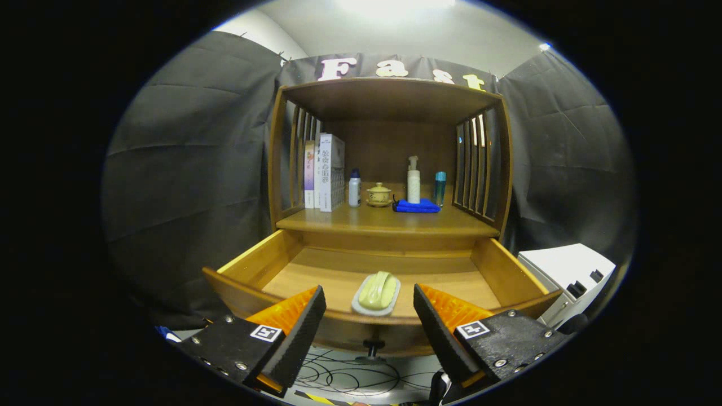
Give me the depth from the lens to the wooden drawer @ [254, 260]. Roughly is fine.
approx. 28 centimetres
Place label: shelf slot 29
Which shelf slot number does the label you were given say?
The label says shelf slot 29.
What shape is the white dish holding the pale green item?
Oval, with rounded ends
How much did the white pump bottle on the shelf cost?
I can't tell its price from the photo.
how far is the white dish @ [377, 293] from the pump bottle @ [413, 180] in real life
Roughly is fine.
approx. 43 centimetres
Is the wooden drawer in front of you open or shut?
The wooden drawer is open.
